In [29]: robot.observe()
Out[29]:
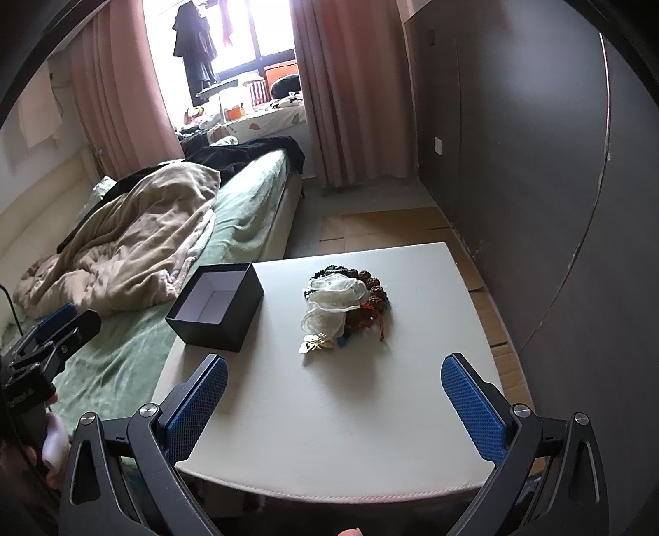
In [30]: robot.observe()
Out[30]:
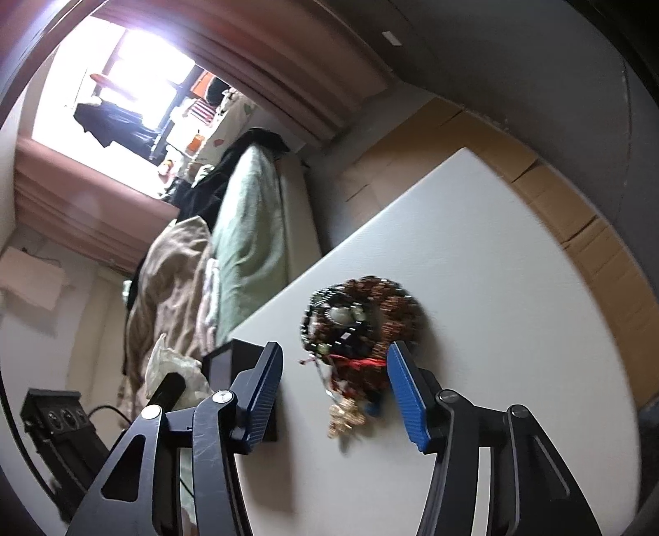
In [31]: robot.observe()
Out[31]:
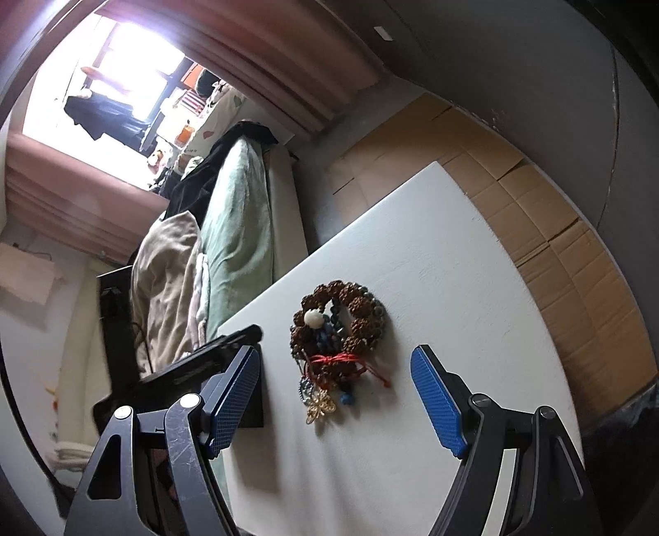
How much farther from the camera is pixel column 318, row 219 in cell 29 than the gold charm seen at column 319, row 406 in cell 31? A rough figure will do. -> 1.2 metres
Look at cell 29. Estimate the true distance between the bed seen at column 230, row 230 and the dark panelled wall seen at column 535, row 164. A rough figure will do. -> approximately 0.8 metres
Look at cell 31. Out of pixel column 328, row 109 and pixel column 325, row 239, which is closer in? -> pixel column 325, row 239
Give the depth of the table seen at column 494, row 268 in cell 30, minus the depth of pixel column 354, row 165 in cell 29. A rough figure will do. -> -1.4 metres
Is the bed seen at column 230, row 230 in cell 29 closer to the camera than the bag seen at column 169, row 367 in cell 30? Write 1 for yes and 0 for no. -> 0
